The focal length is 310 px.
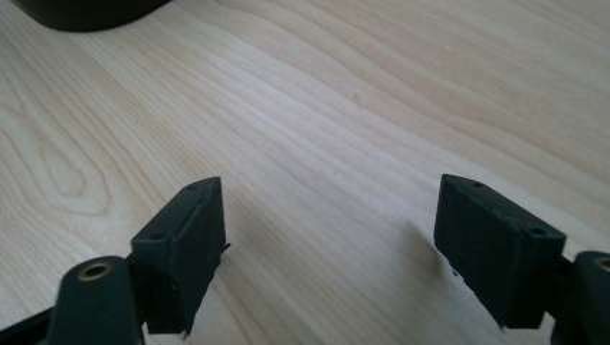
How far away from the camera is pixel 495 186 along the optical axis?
0.119m

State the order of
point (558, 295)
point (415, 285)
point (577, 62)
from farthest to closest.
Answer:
1. point (577, 62)
2. point (415, 285)
3. point (558, 295)

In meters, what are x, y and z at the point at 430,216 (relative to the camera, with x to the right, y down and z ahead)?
(0.046, 0.016, 0.114)

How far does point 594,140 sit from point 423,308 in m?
0.104

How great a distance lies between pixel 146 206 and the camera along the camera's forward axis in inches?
4.58

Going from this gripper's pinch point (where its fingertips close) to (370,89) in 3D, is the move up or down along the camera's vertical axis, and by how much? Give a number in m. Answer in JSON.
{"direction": "up", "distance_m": 0.044}

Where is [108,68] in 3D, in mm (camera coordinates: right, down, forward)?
(-93, -50, 148)

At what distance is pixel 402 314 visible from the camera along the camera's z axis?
9.9 centimetres

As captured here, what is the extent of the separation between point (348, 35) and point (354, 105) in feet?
0.150

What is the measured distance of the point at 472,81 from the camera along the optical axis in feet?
0.471

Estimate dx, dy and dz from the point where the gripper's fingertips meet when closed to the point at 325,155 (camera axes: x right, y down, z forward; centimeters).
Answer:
(0.0, -1.3, 1.3)

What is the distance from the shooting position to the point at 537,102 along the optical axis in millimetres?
138

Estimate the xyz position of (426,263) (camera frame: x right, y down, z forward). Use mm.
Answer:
(42, 31, 107)

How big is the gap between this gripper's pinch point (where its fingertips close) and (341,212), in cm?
1.0

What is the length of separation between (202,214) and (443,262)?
3.21 inches

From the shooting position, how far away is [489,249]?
0.070 metres

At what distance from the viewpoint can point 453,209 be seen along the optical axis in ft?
0.271

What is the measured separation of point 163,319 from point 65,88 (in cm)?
13.2

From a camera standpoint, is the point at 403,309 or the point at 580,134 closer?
the point at 403,309

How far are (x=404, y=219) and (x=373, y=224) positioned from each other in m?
0.012

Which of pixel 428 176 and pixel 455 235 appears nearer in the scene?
pixel 455 235

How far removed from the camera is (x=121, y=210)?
116 millimetres

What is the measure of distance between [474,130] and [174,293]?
126mm

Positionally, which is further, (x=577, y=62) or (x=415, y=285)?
(x=577, y=62)

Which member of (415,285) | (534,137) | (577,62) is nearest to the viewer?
(415,285)

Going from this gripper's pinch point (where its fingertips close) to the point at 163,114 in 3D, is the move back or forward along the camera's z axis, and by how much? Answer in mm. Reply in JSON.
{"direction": "forward", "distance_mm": 23}

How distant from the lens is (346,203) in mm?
116
